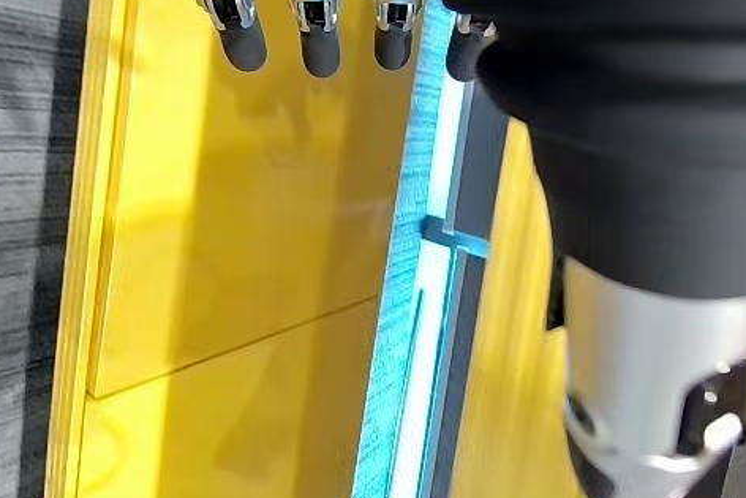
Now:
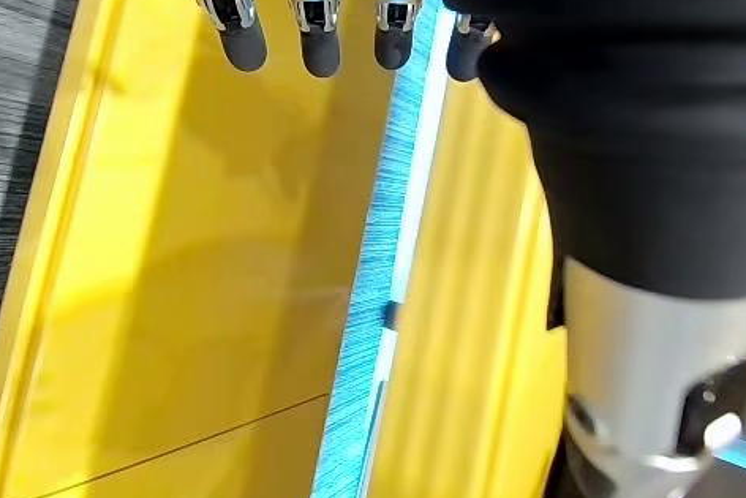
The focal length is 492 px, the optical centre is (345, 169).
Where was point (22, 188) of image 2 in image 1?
[68, 108]
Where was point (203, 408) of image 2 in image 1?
[265, 307]
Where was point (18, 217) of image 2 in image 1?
[67, 136]
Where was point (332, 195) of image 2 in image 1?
[373, 99]
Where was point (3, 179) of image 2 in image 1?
[48, 97]
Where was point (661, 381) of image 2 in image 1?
on the gripper
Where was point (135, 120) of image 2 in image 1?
[173, 17]
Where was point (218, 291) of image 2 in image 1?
[271, 196]
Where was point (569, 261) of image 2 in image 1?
on the gripper
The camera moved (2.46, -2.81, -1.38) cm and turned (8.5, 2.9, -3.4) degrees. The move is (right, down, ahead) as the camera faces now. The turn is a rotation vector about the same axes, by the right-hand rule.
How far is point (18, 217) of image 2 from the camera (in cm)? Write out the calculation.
In image 1: (67, 136)
Lens distortion: small
With the camera's turn undone = (67, 136) rotated by (-8.5, -2.9, 3.4) degrees = (34, 192)
Parallax in y = 192 - 217 = -25 px
Pixels from centre = 192 - 169 = 23 px
Depth = (focal length * move down - pixels from centre * move ahead) / parallax = (492 * (-2.81) - 23 * (-1.38)) / (-25) = (-1382.52 - (-31.74)) / (-25) = -1350.78 / (-25) = 54.0 cm
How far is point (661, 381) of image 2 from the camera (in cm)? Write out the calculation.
In image 1: it moves with the camera, so can't triangulate
Depth: about 6.5 cm
